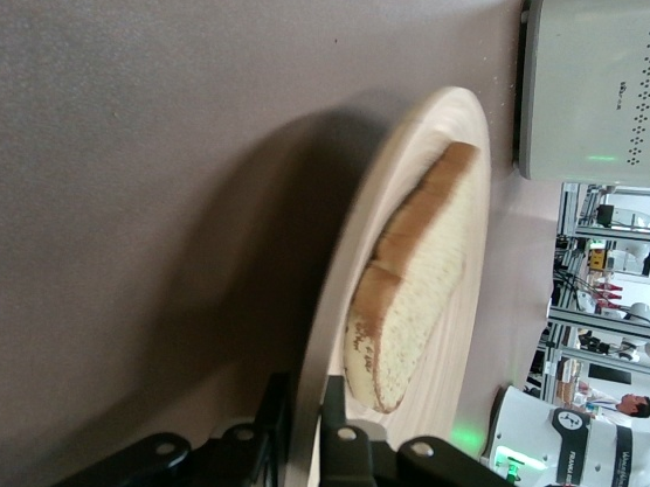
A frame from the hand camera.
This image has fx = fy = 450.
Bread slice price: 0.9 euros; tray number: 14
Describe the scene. A slice of bread lies on a round wooden plate on a plain brownish-grey table, with black gripper fingers at the plate's edge. A pale box-shaped appliance and a white robotic device with a green light are nearby. The view is turned sideways, and a lab-like area with metal frames and a person is in the background.
From where this photo was taken, how far away is the bread at (419, 278)? about 21.4cm
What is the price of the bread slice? 0.9 euros
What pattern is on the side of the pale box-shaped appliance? Rows of small dark dots
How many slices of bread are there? One
